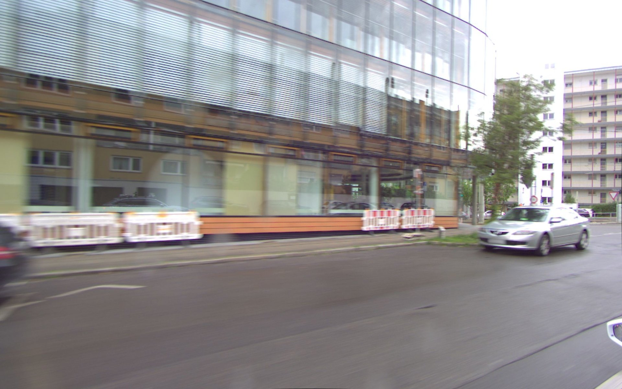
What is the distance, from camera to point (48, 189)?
931 centimetres

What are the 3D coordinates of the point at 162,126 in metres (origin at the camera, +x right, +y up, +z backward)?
(-4.59, 2.04, -9.70)

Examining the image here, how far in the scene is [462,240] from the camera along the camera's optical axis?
39.7ft

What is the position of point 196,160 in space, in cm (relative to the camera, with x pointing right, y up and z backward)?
(-412, 122, -1129)

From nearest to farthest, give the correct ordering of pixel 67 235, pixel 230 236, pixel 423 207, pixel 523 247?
pixel 67 235
pixel 523 247
pixel 230 236
pixel 423 207

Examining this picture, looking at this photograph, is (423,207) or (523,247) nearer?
(523,247)

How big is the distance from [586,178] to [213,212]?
71.7 meters

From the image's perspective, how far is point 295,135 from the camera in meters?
12.1

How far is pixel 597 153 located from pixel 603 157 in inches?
80.4

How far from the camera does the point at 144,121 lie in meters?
9.41

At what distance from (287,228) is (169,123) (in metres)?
5.22

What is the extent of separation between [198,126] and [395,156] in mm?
8539

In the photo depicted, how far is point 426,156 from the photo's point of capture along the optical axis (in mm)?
15378

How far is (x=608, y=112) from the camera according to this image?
57.4 meters

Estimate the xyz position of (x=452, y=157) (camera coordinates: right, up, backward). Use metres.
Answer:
(7.23, 2.00, -16.62)

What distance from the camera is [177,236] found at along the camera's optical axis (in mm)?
9974

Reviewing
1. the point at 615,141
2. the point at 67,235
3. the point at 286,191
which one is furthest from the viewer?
the point at 615,141

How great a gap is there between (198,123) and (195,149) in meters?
0.81

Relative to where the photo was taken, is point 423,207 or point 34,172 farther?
point 423,207

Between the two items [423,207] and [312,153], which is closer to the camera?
[312,153]

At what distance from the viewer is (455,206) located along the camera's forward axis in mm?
16834

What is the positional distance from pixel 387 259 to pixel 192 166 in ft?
23.9

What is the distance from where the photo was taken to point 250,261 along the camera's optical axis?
28.6 ft
